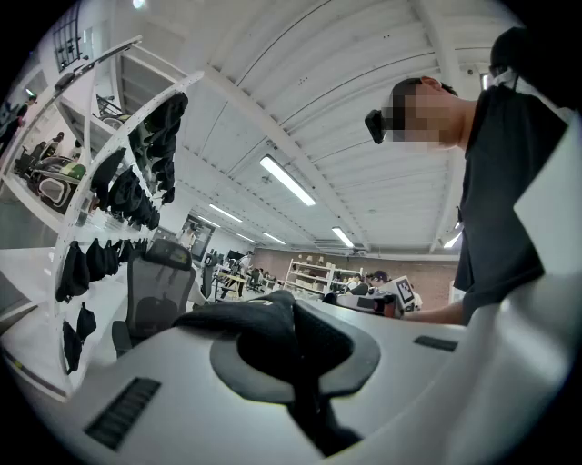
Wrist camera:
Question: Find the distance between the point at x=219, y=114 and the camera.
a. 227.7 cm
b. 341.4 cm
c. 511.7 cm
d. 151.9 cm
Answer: d

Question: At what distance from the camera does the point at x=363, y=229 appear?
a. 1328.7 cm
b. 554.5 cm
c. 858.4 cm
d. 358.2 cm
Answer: d

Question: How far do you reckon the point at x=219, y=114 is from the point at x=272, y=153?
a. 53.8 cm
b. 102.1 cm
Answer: b

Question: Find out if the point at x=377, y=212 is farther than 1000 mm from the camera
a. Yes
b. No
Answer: a

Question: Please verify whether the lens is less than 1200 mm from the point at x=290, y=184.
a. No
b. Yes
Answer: a

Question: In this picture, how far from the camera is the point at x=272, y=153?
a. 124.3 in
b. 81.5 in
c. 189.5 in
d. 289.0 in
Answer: b

